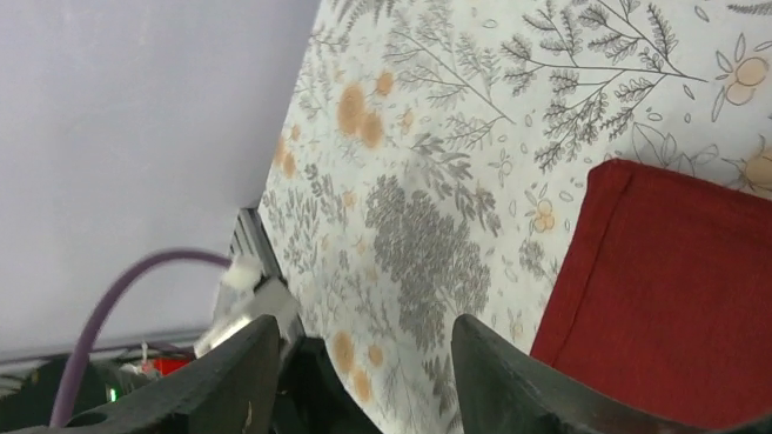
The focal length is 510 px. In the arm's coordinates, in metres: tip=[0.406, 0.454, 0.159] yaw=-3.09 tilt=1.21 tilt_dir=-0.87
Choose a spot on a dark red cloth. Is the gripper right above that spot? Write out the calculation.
Dark red cloth: pixel (704, 313)
Spot straight below the gripper: (638, 293)
Gap right in the image ≈ 0.028 m
Gap up in the image ≈ -0.006 m
Image right, in the arm's axes = (cos(yaw), sin(yaw)) = (cos(-3.09), sin(-3.09)) = (-0.999, -0.052)
Image up, in the arm's axes = (-sin(yaw), cos(yaw)) = (0.052, -0.999)
Move = gap right × image right + gap up × image up = 0.028 × (-0.999, -0.052) + (-0.006) × (0.052, -0.999) = (-0.028, 0.005) m
Target = tip + move = (0.406, 0.454) + (-0.028, 0.005) = (0.378, 0.459) m
Length of the move = √((-0.028)² + 0.005²) = 0.028 m
Lined up (within 0.02 m)? 0.028 ≥ 0.02, so no
